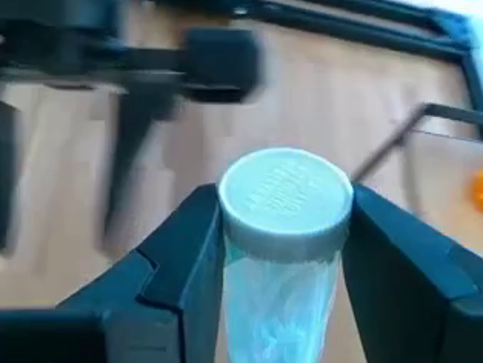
Q1. How far back from the lens is the white cap at column 283, row 189?
A1. 3.7 inches

Q2. What's the grasp width for the white cap at column 283, row 189?
A2. 1.0 inches

